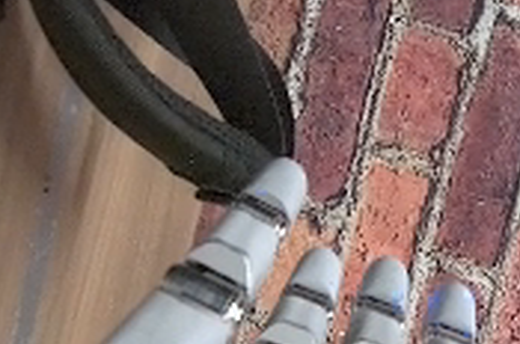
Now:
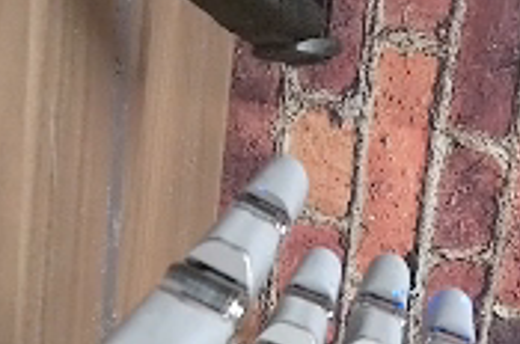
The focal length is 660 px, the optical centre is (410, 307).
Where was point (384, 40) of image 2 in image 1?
[376, 154]
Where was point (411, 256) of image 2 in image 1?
out of view
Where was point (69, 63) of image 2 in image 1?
out of view
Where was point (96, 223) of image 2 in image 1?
out of view
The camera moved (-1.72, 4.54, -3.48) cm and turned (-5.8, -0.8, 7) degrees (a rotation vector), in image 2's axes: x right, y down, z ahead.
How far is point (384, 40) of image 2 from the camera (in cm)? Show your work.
Same point in image 1: (376, 154)
Lens distortion: small, but non-square pixels can throw off triangulation
Estimated depth ≈ 57.1 cm
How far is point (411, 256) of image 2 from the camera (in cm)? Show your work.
Same point in image 1: out of view, so can't triangulate
Estimated depth ≈ 62.2 cm
